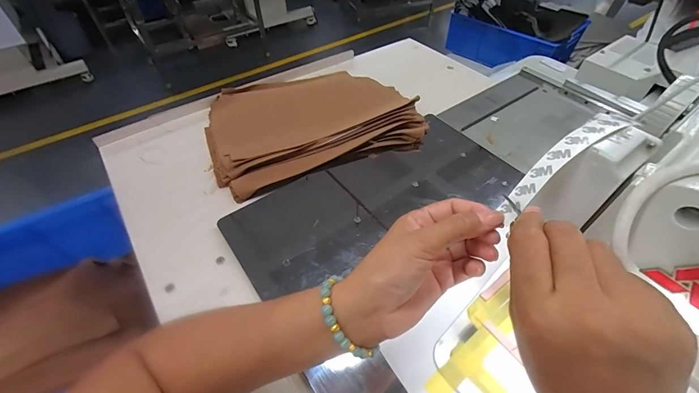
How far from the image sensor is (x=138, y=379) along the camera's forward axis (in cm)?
25.2

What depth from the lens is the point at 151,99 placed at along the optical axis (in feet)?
7.246

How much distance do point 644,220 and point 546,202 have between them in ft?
0.202

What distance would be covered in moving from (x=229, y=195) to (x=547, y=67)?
1.042m

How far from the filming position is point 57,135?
1849 millimetres

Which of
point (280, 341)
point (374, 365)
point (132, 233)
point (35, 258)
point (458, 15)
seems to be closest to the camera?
point (280, 341)

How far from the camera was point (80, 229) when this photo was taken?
60.0 centimetres

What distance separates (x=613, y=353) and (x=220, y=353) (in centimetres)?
26.0

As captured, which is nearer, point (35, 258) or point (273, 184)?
point (273, 184)

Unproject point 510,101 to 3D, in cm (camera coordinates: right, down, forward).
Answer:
(34.7, -20.5, 69.5)

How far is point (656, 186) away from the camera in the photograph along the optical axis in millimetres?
192

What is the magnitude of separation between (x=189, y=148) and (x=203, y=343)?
427 mm

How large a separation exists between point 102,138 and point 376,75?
586 mm

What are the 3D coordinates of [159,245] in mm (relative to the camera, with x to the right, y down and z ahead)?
(-273, 70, 464)

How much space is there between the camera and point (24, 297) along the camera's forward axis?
58.6cm

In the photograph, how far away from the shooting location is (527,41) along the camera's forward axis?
1.233 meters

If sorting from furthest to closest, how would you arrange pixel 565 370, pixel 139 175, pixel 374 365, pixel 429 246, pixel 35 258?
pixel 35 258, pixel 139 175, pixel 374 365, pixel 429 246, pixel 565 370

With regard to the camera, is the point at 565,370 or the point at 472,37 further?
the point at 472,37

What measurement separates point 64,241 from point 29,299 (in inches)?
4.43

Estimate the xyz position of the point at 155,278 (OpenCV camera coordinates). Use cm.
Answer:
(-25.9, 11.0, 43.2)

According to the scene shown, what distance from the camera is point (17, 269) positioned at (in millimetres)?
612

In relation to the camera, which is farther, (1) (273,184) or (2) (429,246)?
(1) (273,184)

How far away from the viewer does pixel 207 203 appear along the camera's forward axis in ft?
1.695
